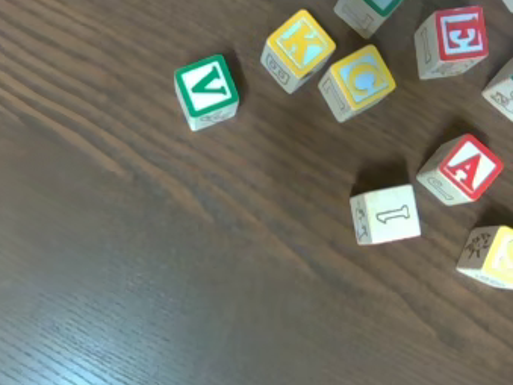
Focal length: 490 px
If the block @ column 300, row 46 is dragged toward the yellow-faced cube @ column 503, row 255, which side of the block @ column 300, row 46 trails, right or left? left
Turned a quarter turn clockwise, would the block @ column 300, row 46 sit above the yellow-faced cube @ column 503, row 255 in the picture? yes
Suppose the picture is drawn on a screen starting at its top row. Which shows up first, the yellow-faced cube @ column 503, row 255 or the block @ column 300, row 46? the block
